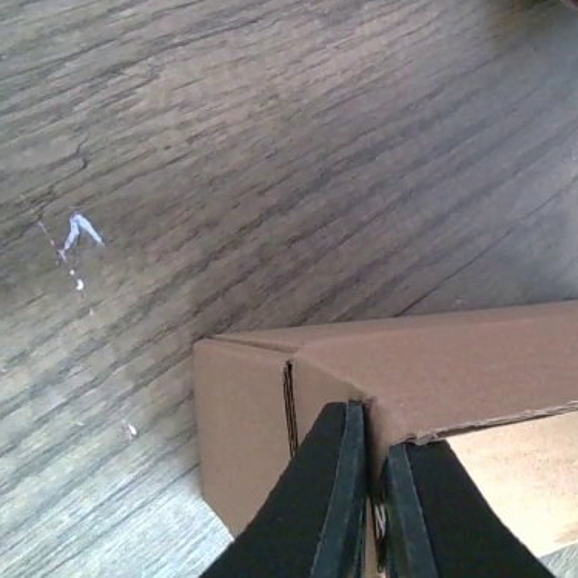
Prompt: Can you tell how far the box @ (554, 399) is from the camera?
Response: 9.3 centimetres

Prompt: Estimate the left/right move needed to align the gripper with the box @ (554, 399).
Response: Right by 2.8 centimetres

